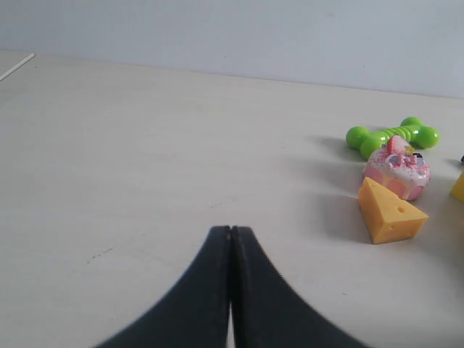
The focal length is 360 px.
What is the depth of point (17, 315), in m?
0.271
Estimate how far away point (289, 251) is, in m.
0.335
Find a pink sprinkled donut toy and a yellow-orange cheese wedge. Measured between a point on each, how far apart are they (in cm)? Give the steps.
Pink sprinkled donut toy: pixel (396, 169), depth ~ 38.2 cm
Yellow-orange cheese wedge: pixel (391, 212), depth ~ 33.7 cm
Gap across the image ~ 4.7 cm
Depth gap = 38.2 - 33.7 = 4.5 cm
Straight-line distance = sqrt(gap across the image**2 + depth gap**2) = sqrt(4.7**2 + 4.5**2) = 6.5 cm
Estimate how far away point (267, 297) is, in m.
0.076
